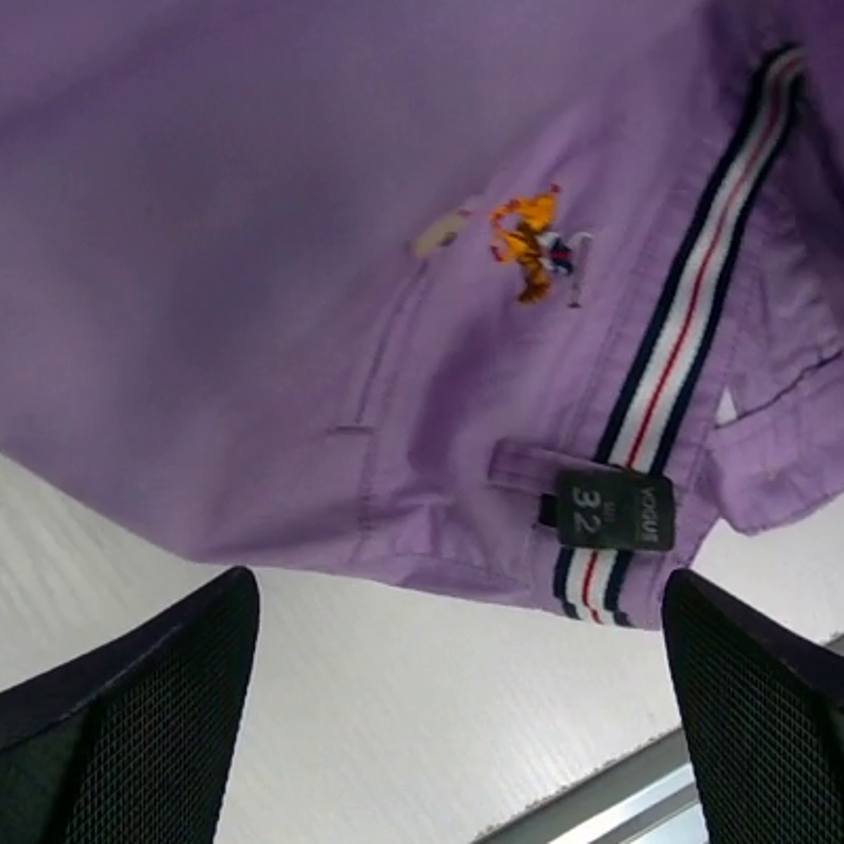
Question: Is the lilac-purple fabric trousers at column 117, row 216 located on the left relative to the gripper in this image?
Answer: Yes

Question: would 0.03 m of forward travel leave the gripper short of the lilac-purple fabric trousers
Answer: Yes

